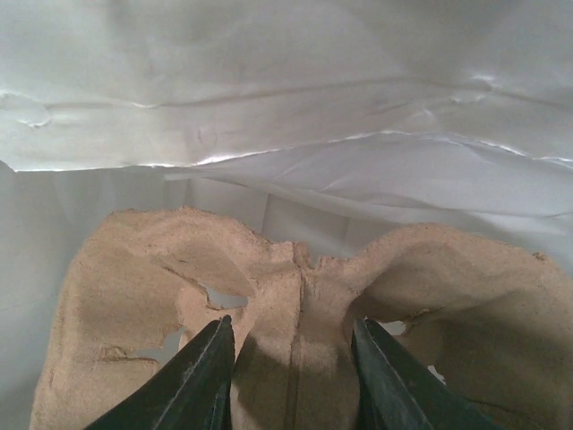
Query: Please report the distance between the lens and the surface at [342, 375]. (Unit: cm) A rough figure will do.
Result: Depth: 8 cm.
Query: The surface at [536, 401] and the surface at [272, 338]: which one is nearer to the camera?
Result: Looks like the surface at [272, 338].
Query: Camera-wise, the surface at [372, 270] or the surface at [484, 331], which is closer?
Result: The surface at [372, 270], it seems.
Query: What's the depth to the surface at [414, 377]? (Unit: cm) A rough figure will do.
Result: Around 6 cm.
